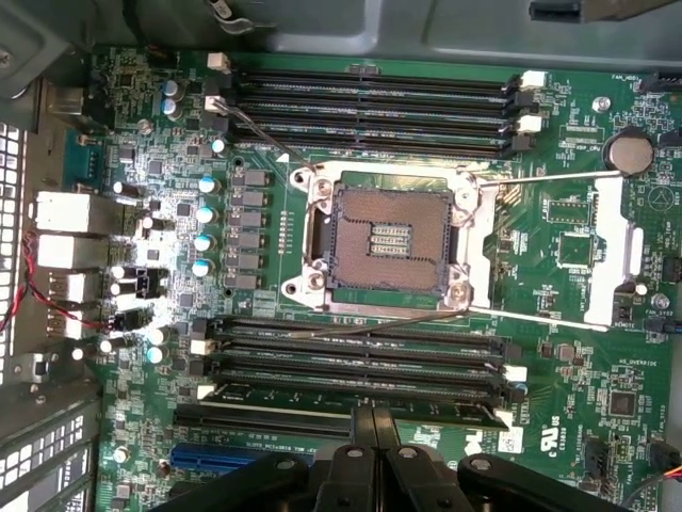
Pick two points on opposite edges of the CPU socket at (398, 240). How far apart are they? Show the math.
Physical size ≈ 8.6 cm
Endpoints: (304, 234), (482, 246)
Size in pixels = √((482 - 304)² + (246 - 234)²) = 178 px
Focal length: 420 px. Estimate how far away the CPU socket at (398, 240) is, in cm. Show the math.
Distance = focal length · physical size / size in pixels = 420 · 8.6 / 178 = 20.3 cm
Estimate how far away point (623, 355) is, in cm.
20.7
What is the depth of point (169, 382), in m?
0.22
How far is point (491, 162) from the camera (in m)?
0.21
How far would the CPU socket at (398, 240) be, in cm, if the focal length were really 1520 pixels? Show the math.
Distance = focal length · physical size / size in pixels = 1520 · 8.6 / 178 = 73.4 cm
